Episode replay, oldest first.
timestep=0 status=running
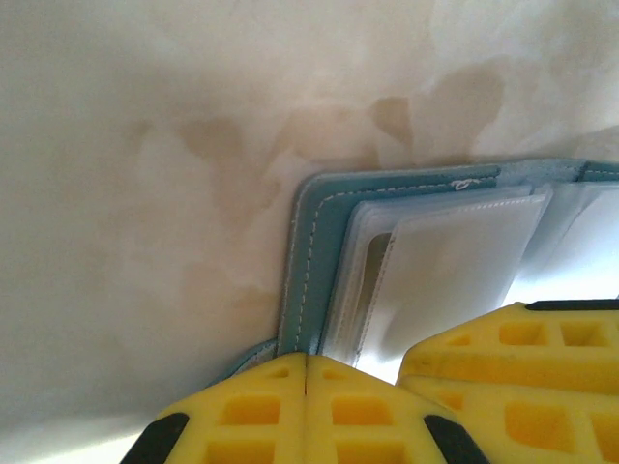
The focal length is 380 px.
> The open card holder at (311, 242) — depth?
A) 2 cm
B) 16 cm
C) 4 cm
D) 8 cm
D) 8 cm
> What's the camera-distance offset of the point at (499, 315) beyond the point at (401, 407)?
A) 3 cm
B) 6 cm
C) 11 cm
A) 3 cm
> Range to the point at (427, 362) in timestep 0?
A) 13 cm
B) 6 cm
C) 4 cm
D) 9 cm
D) 9 cm
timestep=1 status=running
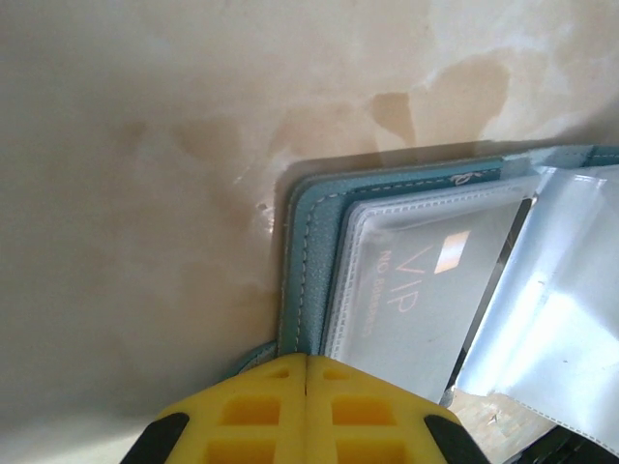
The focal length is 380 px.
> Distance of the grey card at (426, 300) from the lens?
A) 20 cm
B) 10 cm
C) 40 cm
B) 10 cm
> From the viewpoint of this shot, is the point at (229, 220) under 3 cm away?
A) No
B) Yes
A) No
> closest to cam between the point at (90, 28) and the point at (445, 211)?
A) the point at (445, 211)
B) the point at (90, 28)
B) the point at (90, 28)
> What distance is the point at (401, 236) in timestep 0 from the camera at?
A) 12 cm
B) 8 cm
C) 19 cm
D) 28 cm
B) 8 cm
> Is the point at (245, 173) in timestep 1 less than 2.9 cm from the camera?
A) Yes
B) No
B) No
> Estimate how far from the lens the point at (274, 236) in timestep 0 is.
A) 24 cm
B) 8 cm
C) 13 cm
B) 8 cm
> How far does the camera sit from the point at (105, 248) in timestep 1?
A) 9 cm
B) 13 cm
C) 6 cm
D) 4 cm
C) 6 cm
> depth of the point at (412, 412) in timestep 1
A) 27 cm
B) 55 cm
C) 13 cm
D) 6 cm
D) 6 cm
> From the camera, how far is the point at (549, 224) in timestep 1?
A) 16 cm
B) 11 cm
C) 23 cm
B) 11 cm
